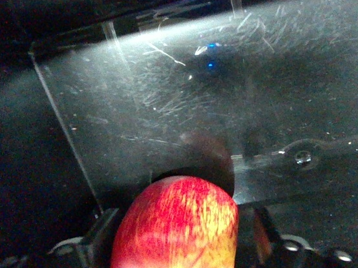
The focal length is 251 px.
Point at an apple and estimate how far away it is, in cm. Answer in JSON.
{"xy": [179, 231], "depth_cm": 12.2}
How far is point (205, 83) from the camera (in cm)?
14.9
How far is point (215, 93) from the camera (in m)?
0.15
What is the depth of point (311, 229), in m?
0.18
